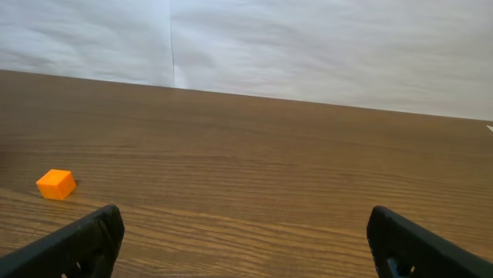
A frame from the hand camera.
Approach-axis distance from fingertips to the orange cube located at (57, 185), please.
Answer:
about 16.4 centimetres
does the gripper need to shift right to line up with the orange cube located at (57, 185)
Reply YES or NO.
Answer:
NO
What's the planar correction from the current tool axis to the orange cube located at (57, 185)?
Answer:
23.1 centimetres left and 11.7 centimetres down
